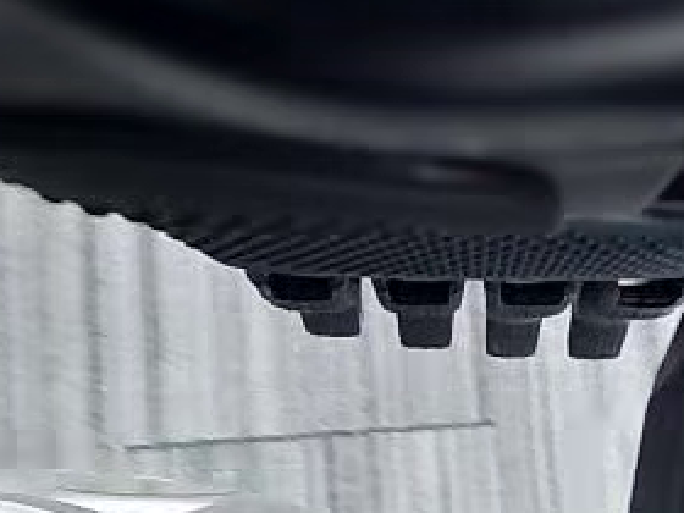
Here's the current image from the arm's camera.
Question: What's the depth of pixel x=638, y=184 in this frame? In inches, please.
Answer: ~2.1 in.

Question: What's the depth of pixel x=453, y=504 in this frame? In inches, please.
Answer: ~25.4 in.

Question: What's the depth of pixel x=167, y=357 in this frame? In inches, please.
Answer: ~25.1 in.

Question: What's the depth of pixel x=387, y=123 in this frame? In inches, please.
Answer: ~2.1 in.

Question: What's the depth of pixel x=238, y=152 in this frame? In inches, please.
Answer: ~2.3 in.

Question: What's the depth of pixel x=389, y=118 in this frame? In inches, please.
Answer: ~2.0 in.

